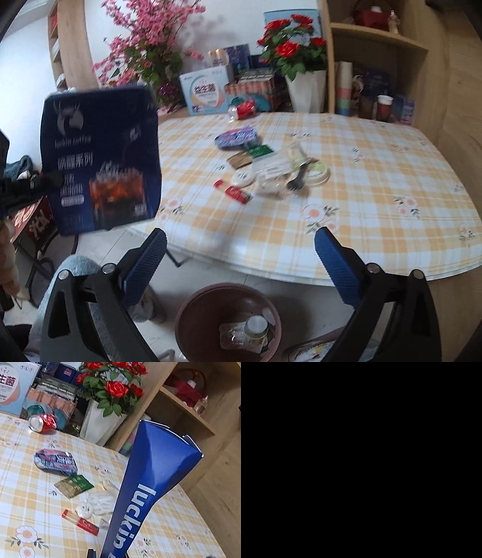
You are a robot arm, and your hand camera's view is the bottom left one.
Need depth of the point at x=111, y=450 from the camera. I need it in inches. 33.4 inches
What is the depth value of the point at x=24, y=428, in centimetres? 60.6 centimetres
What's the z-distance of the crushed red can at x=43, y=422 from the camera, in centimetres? 60.7 centimetres
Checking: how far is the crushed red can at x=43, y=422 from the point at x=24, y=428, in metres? 0.071 metres
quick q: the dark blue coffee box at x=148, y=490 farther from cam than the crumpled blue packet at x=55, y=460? nope
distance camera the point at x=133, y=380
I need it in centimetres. 84.0 centimetres
